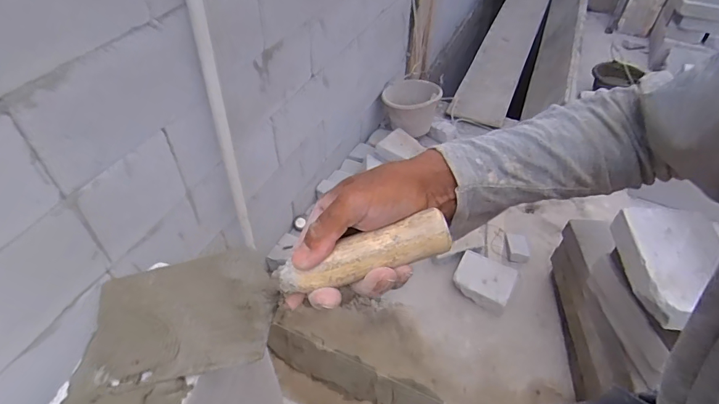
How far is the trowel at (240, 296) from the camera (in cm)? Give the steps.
Edge pixels: (95, 332), (446, 251)
Actual span: about 27.6 cm
Span in the image = sqrt((446 - 95)^2 + (332 - 251)^2) = 360 px
Focal length: about 420 px
Distance = focal length * actual span / span in the image = 420 * 27.6 / 360 = 32.2 cm
